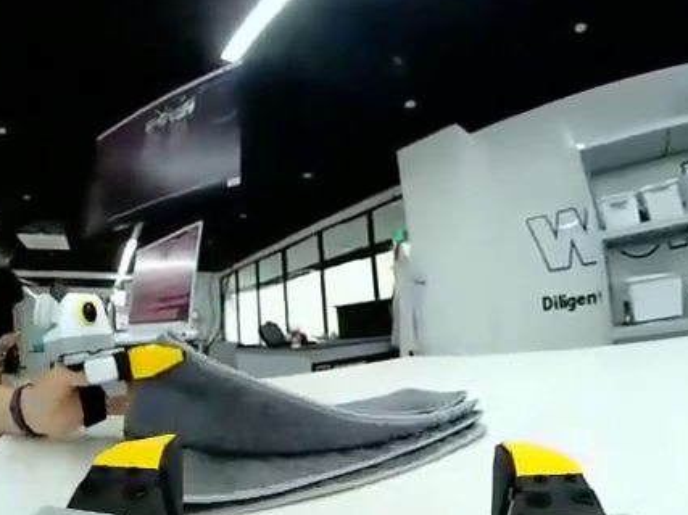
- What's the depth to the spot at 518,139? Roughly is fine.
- about 2.6 m
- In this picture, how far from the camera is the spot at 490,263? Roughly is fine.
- about 2.6 m
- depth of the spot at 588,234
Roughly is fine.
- about 2.1 m
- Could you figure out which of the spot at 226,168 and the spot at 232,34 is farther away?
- the spot at 232,34
